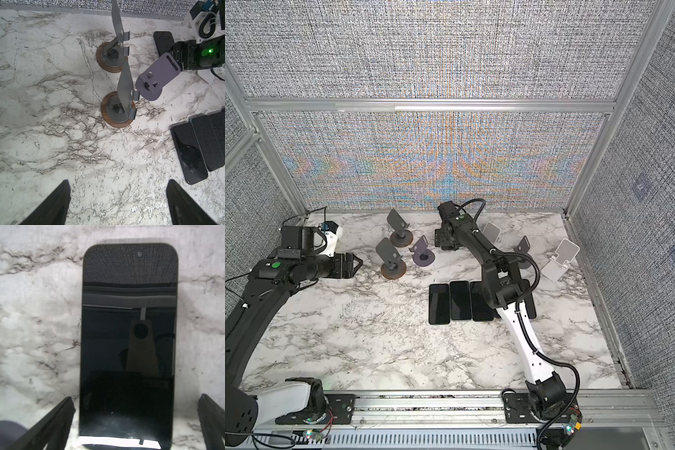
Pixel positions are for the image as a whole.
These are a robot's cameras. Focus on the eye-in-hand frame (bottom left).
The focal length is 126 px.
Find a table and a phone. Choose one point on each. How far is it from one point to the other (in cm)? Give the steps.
Table: pixel (15, 322), depth ≈ 10.8 cm
Phone: pixel (129, 322), depth ≈ 9.6 cm
Offset in the image plane ≈ 9.8 cm
Depth offset = 10.8 − 9.6 = 1.2 cm
Distance = √(offset in the image plane² + depth offset²) = √(9.8² + 1.2²) = 9.9 cm
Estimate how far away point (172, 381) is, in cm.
9.3
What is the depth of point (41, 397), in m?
0.106
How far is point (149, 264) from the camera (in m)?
0.094
